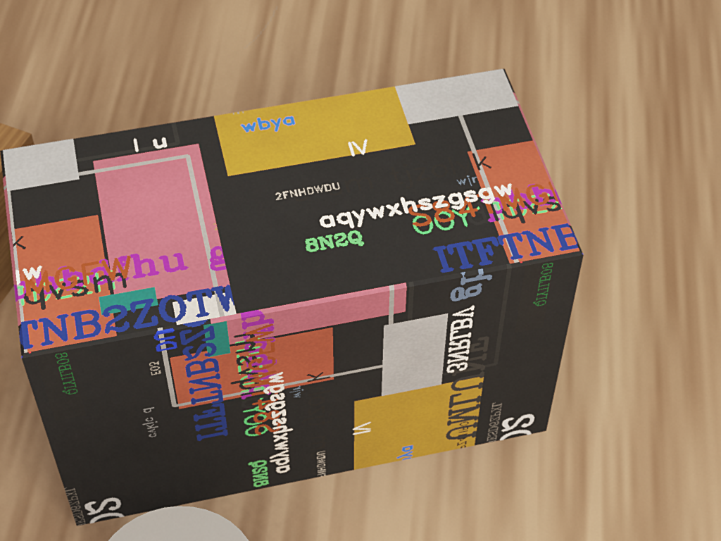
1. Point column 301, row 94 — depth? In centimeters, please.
47.1
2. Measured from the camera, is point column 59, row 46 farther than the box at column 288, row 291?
Yes.
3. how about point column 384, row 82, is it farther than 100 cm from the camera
No.
